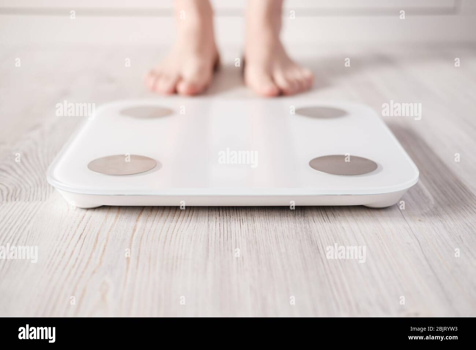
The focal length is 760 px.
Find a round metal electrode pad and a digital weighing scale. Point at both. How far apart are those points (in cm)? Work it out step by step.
Round metal electrode pad: pixel (122, 164), depth: about 62.7 cm
Digital weighing scale: pixel (233, 153), depth: about 65.2 cm
Offset in the image plane: about 9.2 cm
Depth offset = 65.2 - 62.7 = 2.5 cm
Distance = sqrt(offset in the image plane^2 + depth offset^2) = sqrt(9.2^2 + 2.5^2) = 9.5 cm
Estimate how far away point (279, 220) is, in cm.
60.1
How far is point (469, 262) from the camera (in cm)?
55.8
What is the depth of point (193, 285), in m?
0.536
